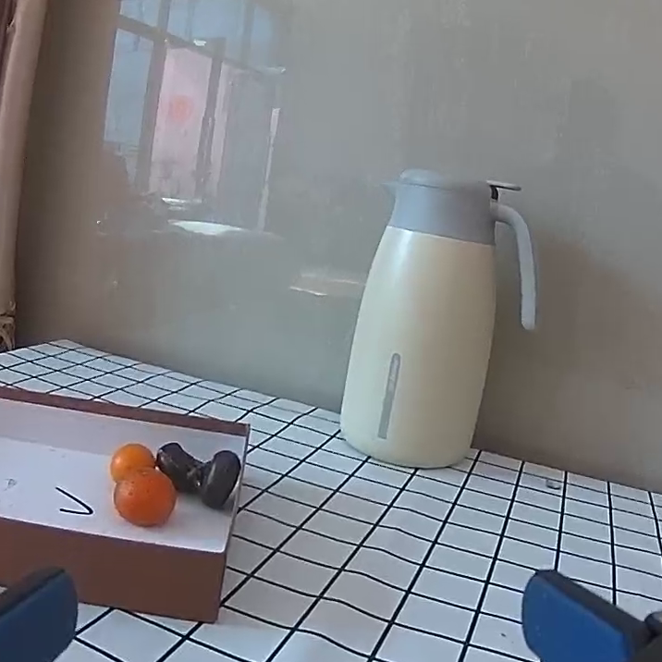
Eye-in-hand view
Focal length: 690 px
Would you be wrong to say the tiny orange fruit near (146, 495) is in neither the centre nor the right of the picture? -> No
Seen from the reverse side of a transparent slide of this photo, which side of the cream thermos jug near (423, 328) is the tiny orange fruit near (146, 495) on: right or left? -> Right
